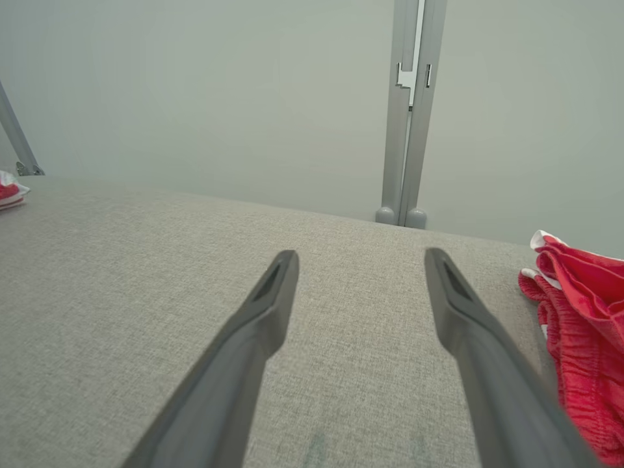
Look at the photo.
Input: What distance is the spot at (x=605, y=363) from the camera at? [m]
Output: 0.128 m
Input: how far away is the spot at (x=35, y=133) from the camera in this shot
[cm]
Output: 77.5 cm
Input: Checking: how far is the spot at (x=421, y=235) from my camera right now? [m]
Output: 0.301 m
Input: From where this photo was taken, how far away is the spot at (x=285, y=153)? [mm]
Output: 598 mm
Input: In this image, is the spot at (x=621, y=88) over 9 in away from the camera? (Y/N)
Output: Y
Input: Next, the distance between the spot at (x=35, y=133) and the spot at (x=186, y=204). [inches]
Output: 26.4 in
